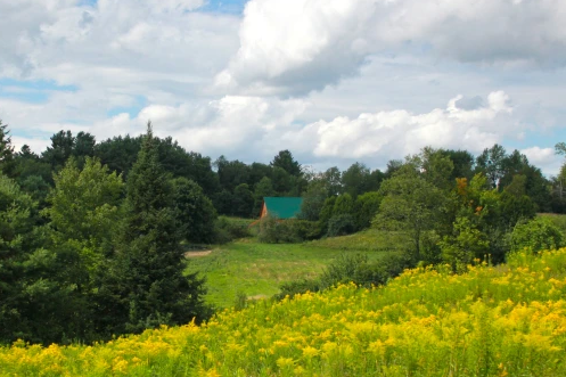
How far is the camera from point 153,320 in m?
23.7

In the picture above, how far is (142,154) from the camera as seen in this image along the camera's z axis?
84.7 feet

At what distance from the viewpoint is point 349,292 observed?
42.7ft

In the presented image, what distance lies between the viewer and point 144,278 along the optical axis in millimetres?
24544

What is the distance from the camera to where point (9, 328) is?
68.8ft

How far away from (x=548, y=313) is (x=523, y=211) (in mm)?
57929

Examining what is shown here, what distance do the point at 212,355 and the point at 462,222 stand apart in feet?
85.7

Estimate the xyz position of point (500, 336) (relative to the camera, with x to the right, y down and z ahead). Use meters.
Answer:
(1.83, 1.26, 5.27)

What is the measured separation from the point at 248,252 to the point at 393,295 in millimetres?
53018

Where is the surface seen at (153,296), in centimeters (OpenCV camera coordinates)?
(-536, 448, 2419)

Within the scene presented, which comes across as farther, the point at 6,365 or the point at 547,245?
the point at 547,245

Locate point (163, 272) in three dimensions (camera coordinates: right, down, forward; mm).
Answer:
(-5048, 3561, 24757)

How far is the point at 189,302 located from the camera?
24894 millimetres

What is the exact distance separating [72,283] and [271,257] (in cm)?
3484

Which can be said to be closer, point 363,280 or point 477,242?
point 363,280

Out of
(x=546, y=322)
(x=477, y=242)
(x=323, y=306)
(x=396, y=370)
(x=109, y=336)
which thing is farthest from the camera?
(x=477, y=242)

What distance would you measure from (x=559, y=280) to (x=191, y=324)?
6213mm

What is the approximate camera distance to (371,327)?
6274 mm

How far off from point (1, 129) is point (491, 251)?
29490 millimetres

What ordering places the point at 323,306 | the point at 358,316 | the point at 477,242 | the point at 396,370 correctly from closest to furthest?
the point at 396,370
the point at 358,316
the point at 323,306
the point at 477,242

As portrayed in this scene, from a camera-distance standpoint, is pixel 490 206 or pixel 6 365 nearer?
pixel 6 365

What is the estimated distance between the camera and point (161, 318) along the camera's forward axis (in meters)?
23.8

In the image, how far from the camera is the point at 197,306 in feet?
83.1
